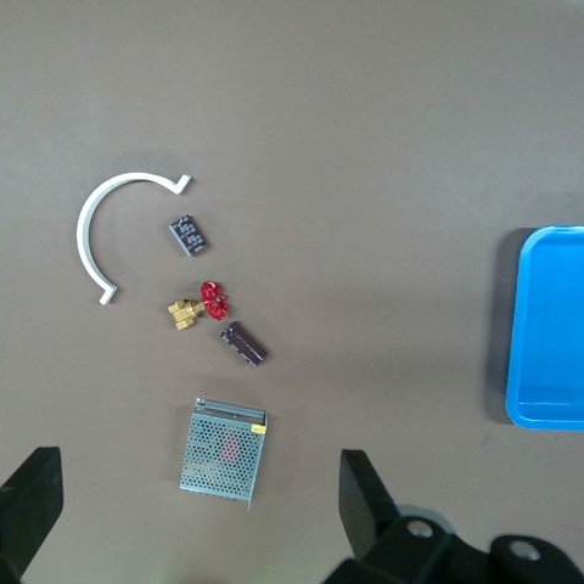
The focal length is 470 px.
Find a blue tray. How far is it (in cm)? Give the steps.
Pixel: (562, 352)
Opposite edges: (560, 226), (560, 428)
Size in pixels = 428 - 226 = 202 px
Actual size: about 26.0 cm
Distance = focal length * actual size / size in pixels = 470 * 26.0 / 202 = 60.5 cm
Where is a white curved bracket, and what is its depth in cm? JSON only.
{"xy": [86, 213], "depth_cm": 60.1}
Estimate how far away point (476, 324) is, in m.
0.63
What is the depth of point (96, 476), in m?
0.68
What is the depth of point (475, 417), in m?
0.64
